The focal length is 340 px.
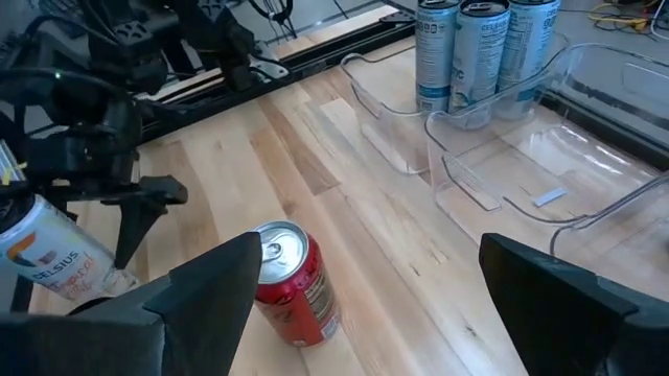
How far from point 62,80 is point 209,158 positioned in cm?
24.5

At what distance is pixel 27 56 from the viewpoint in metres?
0.334

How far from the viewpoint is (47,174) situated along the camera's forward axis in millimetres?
328

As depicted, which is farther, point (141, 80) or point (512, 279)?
point (141, 80)

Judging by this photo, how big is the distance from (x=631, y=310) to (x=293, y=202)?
417 millimetres

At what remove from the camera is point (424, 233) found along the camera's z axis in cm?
39.0

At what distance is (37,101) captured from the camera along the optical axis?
33.1 centimetres

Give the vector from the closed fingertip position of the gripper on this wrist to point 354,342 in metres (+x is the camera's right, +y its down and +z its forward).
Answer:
(0.003, 0.126, 0.212)

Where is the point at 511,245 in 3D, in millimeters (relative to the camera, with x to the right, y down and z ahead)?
(47, 15, 93)

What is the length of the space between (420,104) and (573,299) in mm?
480

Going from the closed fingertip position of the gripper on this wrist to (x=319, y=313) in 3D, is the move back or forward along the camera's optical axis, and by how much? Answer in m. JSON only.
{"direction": "forward", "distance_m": 0.175}

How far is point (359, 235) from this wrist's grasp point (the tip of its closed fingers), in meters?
0.297

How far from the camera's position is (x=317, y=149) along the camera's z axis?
0.527 m

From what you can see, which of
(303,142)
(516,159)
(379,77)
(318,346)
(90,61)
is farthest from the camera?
(379,77)

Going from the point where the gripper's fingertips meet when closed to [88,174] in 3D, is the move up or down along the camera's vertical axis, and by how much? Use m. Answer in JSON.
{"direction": "up", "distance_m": 0.034}

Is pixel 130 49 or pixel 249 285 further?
pixel 130 49

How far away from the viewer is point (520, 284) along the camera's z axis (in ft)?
0.281

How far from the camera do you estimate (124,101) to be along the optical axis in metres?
0.384

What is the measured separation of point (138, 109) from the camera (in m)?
0.406

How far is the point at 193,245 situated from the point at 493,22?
0.448 m

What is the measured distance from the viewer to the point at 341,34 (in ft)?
2.552

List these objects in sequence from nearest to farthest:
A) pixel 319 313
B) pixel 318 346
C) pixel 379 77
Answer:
pixel 319 313 < pixel 318 346 < pixel 379 77

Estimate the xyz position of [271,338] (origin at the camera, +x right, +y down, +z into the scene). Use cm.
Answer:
(-6.9, 14.8, 33.7)

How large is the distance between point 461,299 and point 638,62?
0.321 metres

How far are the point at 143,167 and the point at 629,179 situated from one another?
0.701 metres

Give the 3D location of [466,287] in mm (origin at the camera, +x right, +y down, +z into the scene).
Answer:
(126, 97, 338)

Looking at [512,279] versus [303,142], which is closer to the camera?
[512,279]
